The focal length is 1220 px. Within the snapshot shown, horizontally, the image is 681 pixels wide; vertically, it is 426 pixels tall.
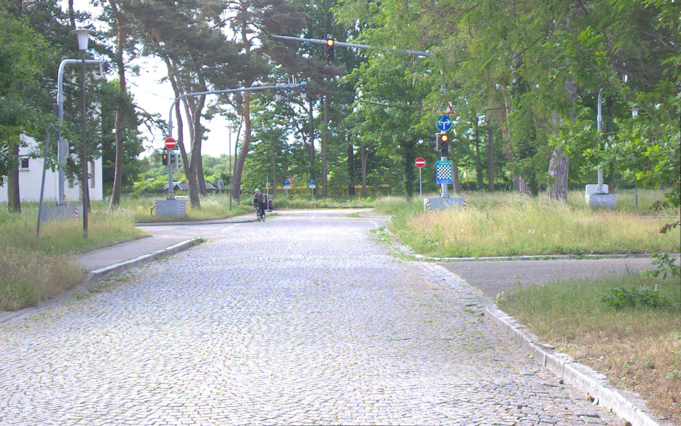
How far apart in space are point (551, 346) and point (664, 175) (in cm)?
194

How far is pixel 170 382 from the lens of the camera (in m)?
9.54

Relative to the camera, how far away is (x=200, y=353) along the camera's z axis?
37.4 feet

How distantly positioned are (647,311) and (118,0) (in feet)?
176

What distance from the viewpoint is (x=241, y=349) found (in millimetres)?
11544

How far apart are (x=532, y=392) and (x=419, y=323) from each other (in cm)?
481

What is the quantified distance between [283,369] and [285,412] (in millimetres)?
1830

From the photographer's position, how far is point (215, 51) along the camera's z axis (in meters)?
66.2

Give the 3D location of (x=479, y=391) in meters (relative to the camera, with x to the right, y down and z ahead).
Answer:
(1.05, 1.34, 8.99)

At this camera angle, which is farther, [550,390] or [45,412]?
[550,390]

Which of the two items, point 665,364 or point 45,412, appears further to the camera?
point 665,364

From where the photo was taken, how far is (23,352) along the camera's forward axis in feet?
38.4

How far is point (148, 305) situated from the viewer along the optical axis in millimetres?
16465

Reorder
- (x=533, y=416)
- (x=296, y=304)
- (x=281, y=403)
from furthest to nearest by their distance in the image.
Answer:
(x=296, y=304) → (x=281, y=403) → (x=533, y=416)

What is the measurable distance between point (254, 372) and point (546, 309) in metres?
4.35

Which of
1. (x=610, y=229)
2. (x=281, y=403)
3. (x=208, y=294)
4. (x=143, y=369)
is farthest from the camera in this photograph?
(x=610, y=229)

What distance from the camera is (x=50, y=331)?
44.9ft

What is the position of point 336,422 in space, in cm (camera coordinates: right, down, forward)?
(-1, 138, 789)

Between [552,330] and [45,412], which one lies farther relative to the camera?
[552,330]

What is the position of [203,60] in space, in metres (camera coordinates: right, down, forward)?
(-7.71, -8.42, 69.72)

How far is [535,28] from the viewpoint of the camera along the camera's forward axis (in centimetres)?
1572

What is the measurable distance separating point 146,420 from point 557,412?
279 cm

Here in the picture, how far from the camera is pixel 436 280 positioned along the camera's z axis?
2051cm
